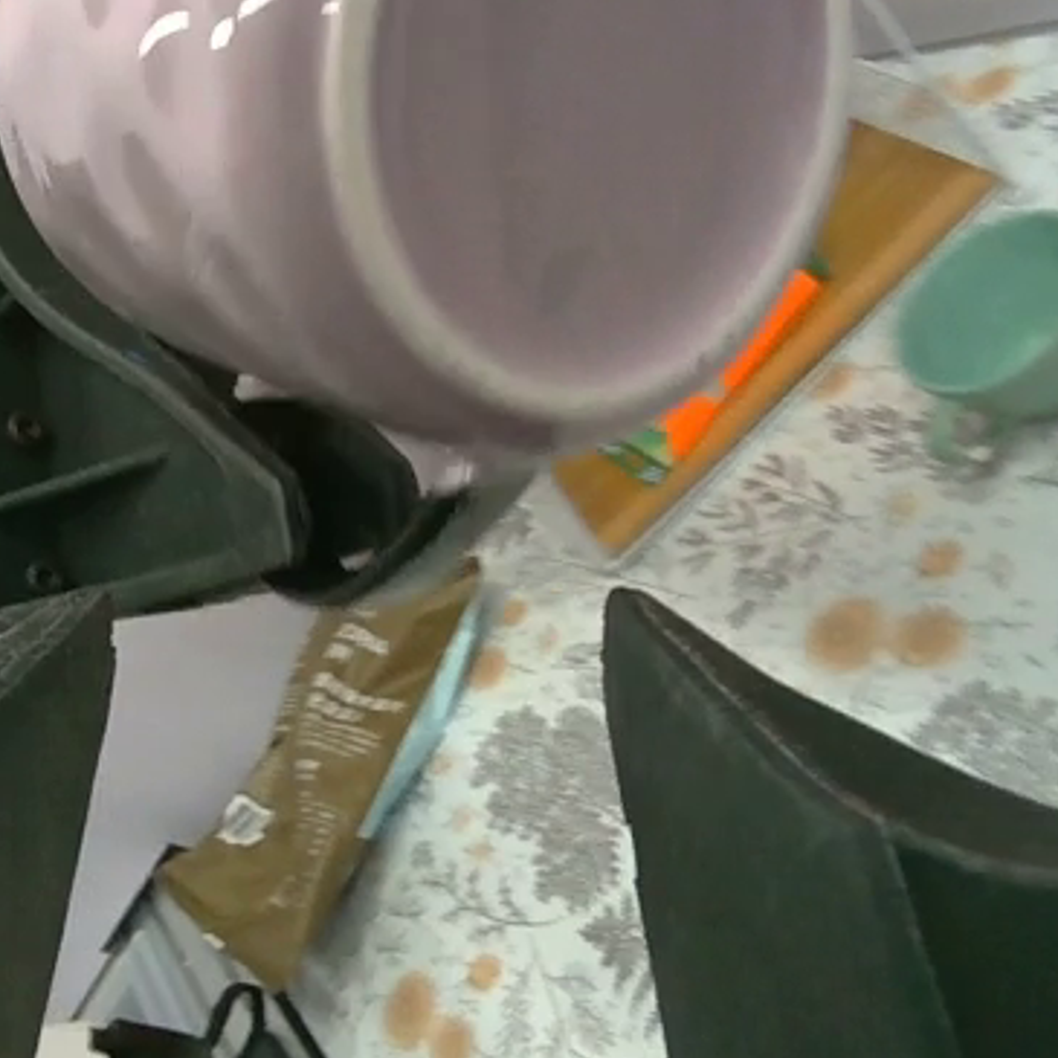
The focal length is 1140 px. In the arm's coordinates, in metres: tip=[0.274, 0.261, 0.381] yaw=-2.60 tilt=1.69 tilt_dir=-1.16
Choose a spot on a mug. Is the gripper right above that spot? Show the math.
Mug: pixel (418, 79)
Where the gripper would land: right of the picture
Gap right in the picture ~ 0.056 m, ignoring height (the point only appears left of the landing spot because of the viewpoint)
Gap up in the picture ~ 0.002 m
Picture right, in the arm's axes = (cos(yaw), sin(yaw)) = (cos(-2.60), sin(-2.60)) = (-0.857, -0.516)
Picture up, in the arm's axes = (-sin(yaw), cos(yaw)) = (0.516, -0.857)
Move = gap right * picture right + gap up * picture up = 0.056 * (-0.857, -0.516) + 0.002 * (0.516, -0.857) = (-0.047, -0.031) m
Goal = tip + move = (0.274, 0.261) + (-0.047, -0.031) = (0.227, 0.230) m
Distance to move = sqrt((-0.047)**2 + (-0.031)**2) = 0.056 m
Lined up (within 0.02 m)? 0.056 >= 0.02, so no
